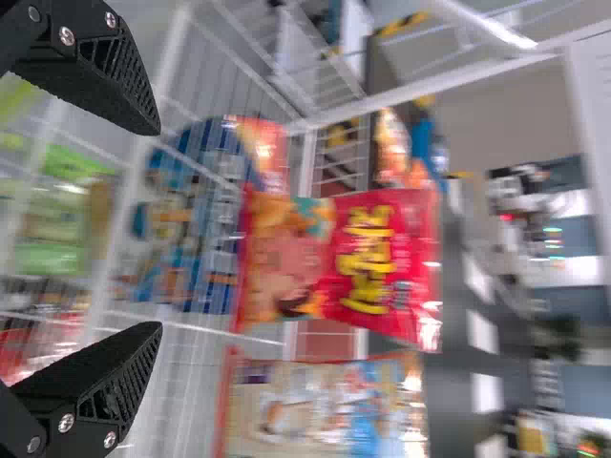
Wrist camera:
How far into the scene is the spot at pixel (221, 177), counting from the camera? Answer: about 49.1 cm
Okay, the spot at pixel (298, 225) versus the spot at pixel (130, 293): which one's closer to the camera? Answer: the spot at pixel (298, 225)
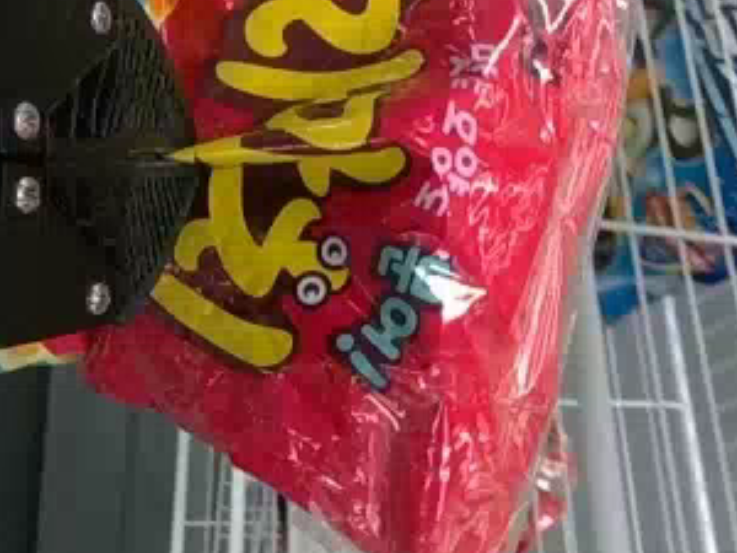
How far into the scene is the spot at pixel (659, 23), counting from the camera? Answer: about 54.0 cm
Okay, the spot at pixel (18, 524) versus the spot at pixel (143, 234): which one's closer to the camera? Answer: the spot at pixel (143, 234)
